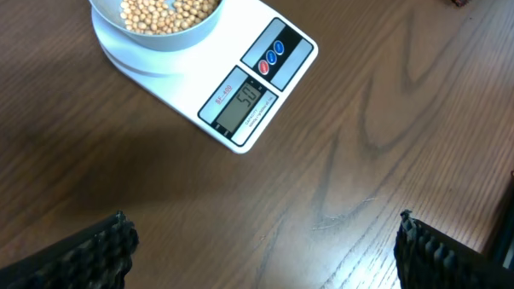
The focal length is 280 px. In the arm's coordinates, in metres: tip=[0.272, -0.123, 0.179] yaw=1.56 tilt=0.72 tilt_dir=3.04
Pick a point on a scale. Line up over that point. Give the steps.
Scale: pixel (225, 80)
Where the gripper would land: (251, 217)
Error right in the picture ~ -0.030 m
Error up in the picture ~ 0.134 m
Picture right, in the arm's axes = (cos(yaw), sin(yaw)) = (cos(1.56), sin(1.56)) = (0.011, 1.000)
Picture up, in the arm's axes = (-sin(yaw), cos(yaw)) = (-1.000, 0.011)
Move = error right * picture right + error up * picture up = -0.030 * (0.011, 1.000) + 0.134 * (-1.000, 0.011) = (-0.134, -0.029) m
Target = tip + move = (0.272, -0.123) + (-0.134, -0.029) = (0.138, -0.152) m
Distance to move = sqrt((-0.134)**2 + (-0.029)**2) = 0.137 m
Lined up before the move (within 0.02 m)? 0.137 >= 0.02, so no
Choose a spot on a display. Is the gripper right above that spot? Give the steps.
Display: pixel (245, 98)
Where the gripper would land: (251, 217)
Error right in the picture ~ -0.009 m
Error up in the picture ~ 0.117 m
Picture right, in the arm's axes = (cos(yaw), sin(yaw)) = (cos(1.56), sin(1.56)) = (0.011, 1.000)
Picture up, in the arm's axes = (-sin(yaw), cos(yaw)) = (-1.000, 0.011)
Move = error right * picture right + error up * picture up = -0.009 * (0.011, 1.000) + 0.117 * (-1.000, 0.011) = (-0.117, -0.008) m
Target = tip + move = (0.272, -0.123) + (-0.117, -0.008) = (0.155, -0.131) m
Distance to move = sqrt((-0.117)**2 + (-0.008)**2) = 0.117 m
Lined up (within 0.02 m)? 0.117 >= 0.02, so no
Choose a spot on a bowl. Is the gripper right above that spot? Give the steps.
Bowl: pixel (174, 40)
Where the gripper would land: (251, 217)
Error right in the picture ~ -0.070 m
Error up in the picture ~ 0.142 m
Picture right, in the arm's axes = (cos(yaw), sin(yaw)) = (cos(1.56), sin(1.56)) = (0.011, 1.000)
Picture up, in the arm's axes = (-sin(yaw), cos(yaw)) = (-1.000, 0.011)
Move = error right * picture right + error up * picture up = -0.070 * (0.011, 1.000) + 0.142 * (-1.000, 0.011) = (-0.143, -0.068) m
Target = tip + move = (0.272, -0.123) + (-0.143, -0.068) = (0.129, -0.191) m
Distance to move = sqrt((-0.143)**2 + (-0.068)**2) = 0.158 m
Lined up (within 0.02 m)? 0.158 >= 0.02, so no
